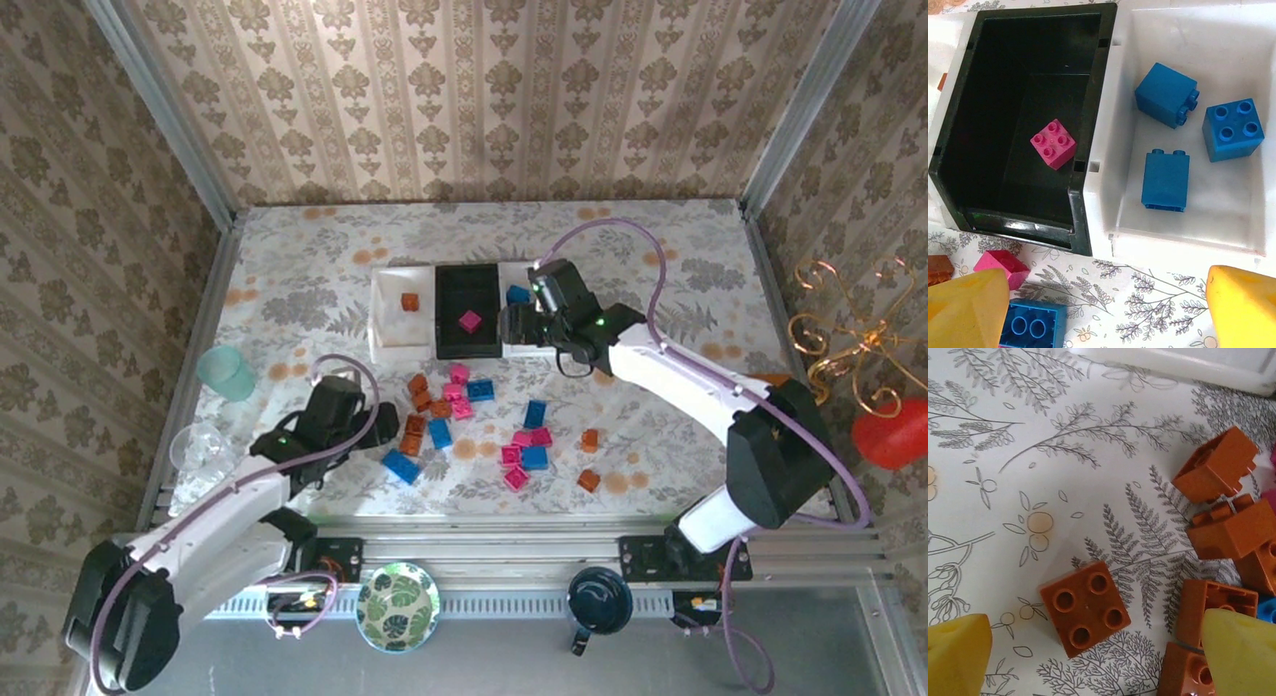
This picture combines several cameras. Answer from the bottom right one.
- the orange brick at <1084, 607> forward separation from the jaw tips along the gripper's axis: 26 mm
